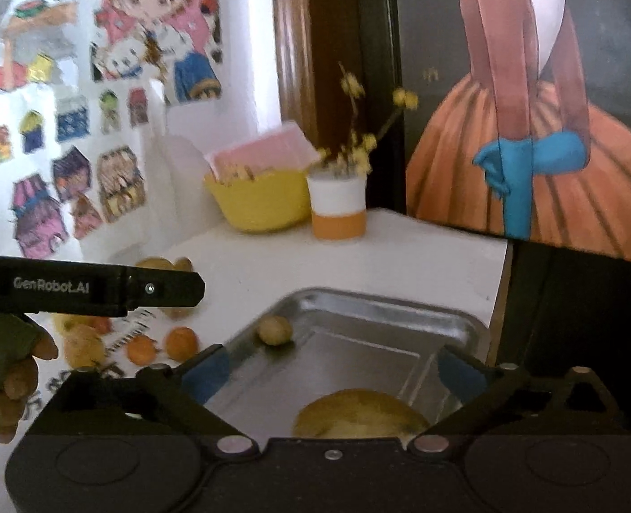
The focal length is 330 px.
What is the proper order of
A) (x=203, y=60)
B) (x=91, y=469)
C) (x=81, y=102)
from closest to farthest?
(x=91, y=469)
(x=81, y=102)
(x=203, y=60)

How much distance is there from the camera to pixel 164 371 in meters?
0.086

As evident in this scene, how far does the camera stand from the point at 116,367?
0.275 m

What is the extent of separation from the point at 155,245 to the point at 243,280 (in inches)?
8.07

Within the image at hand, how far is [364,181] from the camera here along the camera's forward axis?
461 mm

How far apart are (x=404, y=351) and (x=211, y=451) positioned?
0.235 m

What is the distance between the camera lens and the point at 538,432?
4.9 centimetres

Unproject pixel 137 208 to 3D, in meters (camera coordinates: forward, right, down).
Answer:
(0.465, -0.277, -0.076)

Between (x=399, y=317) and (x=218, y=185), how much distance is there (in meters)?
0.333

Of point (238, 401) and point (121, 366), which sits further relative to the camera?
point (121, 366)

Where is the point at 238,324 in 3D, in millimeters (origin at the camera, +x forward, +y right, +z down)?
(332, -79, 69)

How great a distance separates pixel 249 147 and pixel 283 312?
31.8 centimetres

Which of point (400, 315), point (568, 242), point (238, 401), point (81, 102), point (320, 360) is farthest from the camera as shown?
point (568, 242)

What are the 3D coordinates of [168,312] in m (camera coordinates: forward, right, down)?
(0.345, -0.165, 0.061)

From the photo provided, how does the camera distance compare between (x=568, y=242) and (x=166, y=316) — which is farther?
(x=568, y=242)

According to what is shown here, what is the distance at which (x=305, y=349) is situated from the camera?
0.287 meters

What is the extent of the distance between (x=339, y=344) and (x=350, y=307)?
0.049 m

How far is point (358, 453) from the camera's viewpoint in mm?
52

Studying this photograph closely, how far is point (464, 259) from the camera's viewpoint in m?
0.409

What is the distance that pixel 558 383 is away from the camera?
0.067 meters

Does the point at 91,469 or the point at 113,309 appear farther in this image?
the point at 113,309

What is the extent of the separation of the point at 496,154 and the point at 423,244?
0.345m

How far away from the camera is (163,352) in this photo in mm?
295
